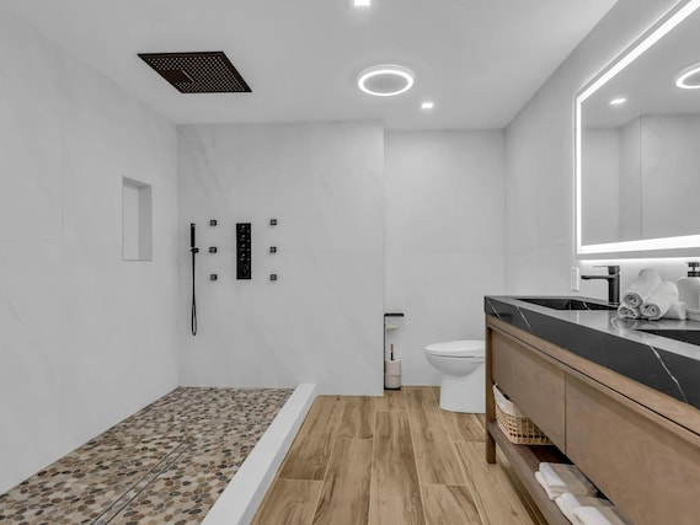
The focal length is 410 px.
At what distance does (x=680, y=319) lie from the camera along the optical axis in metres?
1.32

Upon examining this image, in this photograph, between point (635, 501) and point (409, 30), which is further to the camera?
point (409, 30)

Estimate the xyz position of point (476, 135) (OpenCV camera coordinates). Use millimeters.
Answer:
(1140, -1137, 3667)

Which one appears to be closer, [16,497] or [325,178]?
[16,497]

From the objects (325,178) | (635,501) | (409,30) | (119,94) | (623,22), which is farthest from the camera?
(325,178)

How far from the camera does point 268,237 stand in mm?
3536

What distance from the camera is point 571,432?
1.26m

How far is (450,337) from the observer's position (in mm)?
3670

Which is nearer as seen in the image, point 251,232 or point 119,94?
point 119,94

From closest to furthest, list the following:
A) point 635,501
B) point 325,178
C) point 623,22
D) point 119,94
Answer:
point 635,501
point 623,22
point 119,94
point 325,178

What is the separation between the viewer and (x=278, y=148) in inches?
139

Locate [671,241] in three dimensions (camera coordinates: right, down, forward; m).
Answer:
(1.24, -0.08, 1.55)

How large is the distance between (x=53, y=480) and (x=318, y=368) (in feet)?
6.08

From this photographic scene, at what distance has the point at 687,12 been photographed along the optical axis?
1415 mm

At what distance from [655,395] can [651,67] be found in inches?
56.2

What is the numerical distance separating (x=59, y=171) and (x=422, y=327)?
9.36 ft

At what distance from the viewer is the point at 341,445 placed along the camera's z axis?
2.48 metres

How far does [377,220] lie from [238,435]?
1910 mm

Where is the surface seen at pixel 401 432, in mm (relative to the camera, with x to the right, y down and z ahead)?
(338, 1105, 2672)

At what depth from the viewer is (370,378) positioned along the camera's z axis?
136 inches

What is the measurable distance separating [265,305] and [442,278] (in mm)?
1575

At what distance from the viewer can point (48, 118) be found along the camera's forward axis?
2256mm

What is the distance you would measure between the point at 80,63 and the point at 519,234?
3181 millimetres
